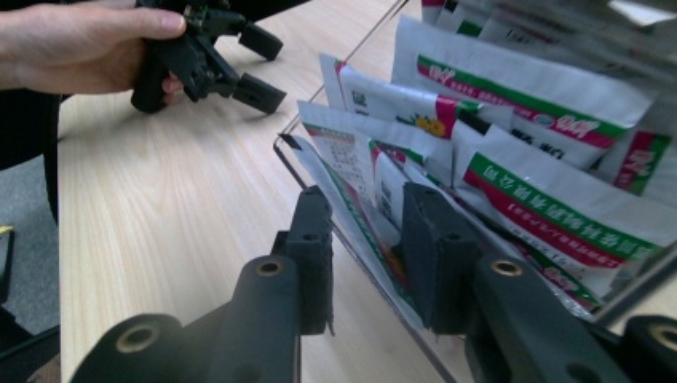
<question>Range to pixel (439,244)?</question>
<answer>Around 7.5 centimeters.</answer>
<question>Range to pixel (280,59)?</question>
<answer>Around 36.7 centimeters.</answer>
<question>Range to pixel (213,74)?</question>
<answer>Around 25.7 centimeters.</answer>
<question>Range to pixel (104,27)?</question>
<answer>Around 24.1 centimeters.</answer>
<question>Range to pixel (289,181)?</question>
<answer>Around 25.1 centimeters.</answer>
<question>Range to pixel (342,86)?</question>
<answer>Around 14.5 centimeters.</answer>
